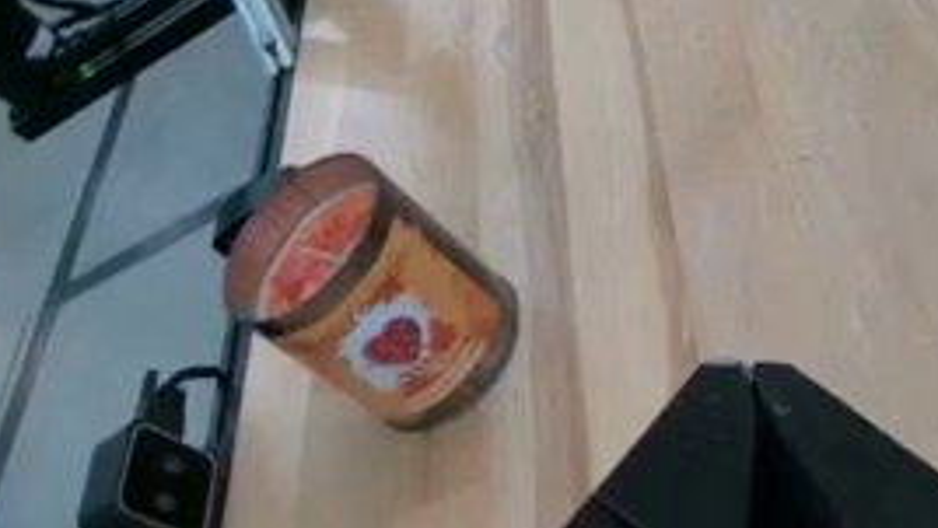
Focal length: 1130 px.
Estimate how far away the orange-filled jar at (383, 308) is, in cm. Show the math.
Real span ≈ 11.3 cm
Opposite edges: (263, 206), (481, 392)
Apparent span = sqrt((481 - 263)^2 + (392 - 206)^2) = 287 px
Depth = focal length * real span / apparent span = 1130 * 11.3 / 287 = 44.5 cm
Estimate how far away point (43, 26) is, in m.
0.845
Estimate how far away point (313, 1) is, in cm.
75.5
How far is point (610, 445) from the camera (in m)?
0.403
